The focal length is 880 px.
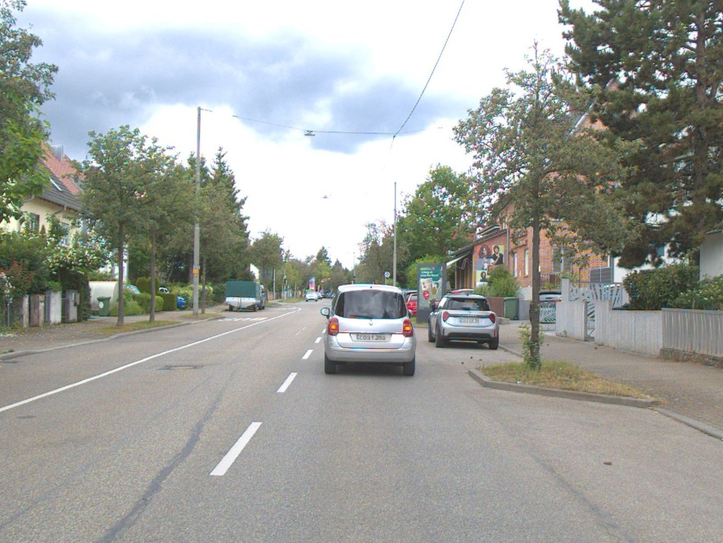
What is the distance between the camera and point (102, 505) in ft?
20.6

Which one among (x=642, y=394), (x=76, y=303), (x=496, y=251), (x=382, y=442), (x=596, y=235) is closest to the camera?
(x=382, y=442)

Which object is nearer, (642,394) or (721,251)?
(642,394)

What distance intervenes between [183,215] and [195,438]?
1112 inches

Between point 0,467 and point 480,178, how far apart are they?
35.3ft

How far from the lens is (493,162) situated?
16.1 m

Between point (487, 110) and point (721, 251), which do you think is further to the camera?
point (721, 251)

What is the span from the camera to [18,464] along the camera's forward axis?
775 centimetres

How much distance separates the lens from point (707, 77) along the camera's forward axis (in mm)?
21433

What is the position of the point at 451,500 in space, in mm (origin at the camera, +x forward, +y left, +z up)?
(6665, -686, -1655)

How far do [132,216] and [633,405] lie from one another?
68.8ft

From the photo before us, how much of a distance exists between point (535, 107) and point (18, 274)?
19096 millimetres

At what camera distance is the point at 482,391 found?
13809 mm

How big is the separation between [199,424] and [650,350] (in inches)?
540

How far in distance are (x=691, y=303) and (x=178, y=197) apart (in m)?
22.0

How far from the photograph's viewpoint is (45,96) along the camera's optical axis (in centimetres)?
1599

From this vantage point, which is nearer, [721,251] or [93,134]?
[721,251]

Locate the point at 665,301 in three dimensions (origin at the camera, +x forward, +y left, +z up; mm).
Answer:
(20572, -7116, -681)

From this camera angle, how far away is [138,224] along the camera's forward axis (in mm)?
29714

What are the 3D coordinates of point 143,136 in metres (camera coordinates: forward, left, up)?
(30.56, 7.54, 4.44)

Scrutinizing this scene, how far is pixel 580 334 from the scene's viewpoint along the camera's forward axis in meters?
26.6

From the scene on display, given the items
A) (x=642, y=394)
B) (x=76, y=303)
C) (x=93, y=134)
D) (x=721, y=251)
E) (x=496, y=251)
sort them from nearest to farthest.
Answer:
(x=642, y=394) < (x=721, y=251) < (x=93, y=134) < (x=76, y=303) < (x=496, y=251)

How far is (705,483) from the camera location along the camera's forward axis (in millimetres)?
7464
